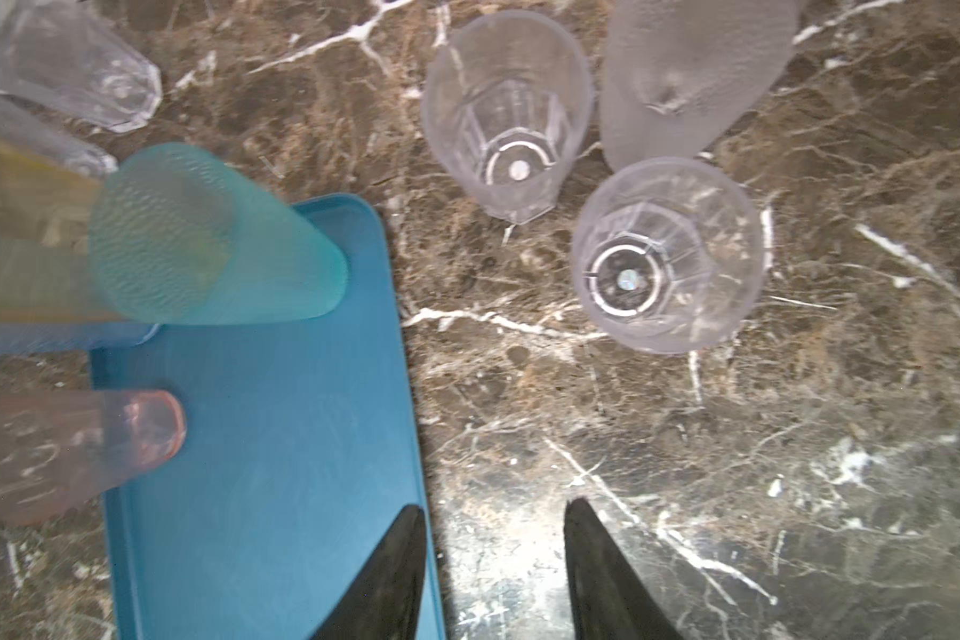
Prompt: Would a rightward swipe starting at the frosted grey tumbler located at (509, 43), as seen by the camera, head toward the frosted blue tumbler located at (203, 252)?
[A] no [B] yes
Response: [A] no

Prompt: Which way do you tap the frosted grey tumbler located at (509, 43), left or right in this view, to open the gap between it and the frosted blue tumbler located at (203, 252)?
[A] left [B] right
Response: [B] right

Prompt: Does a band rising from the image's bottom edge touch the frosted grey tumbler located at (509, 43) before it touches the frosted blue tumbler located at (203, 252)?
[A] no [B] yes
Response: [A] no

